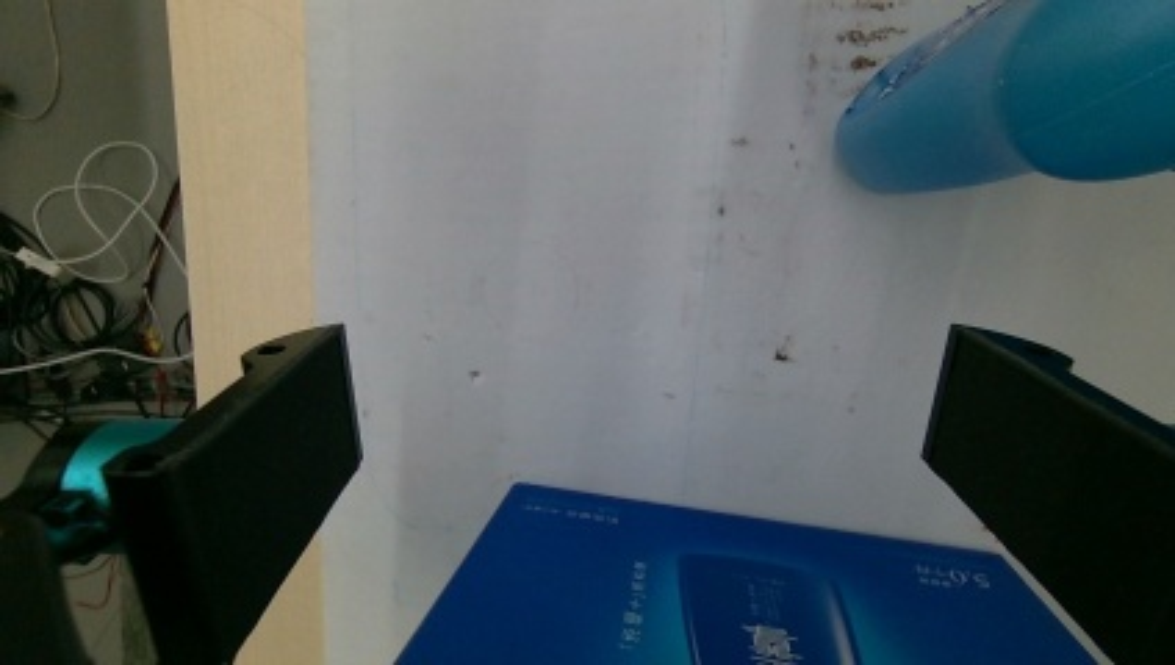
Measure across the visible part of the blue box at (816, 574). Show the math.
Physical size ≈ 25.2 cm
Edges: (455, 574), (1015, 574)
Size in the image = 1015 - 455 = 560 px
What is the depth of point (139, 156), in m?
1.072
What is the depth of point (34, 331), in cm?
116.5
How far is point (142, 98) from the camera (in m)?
1.053
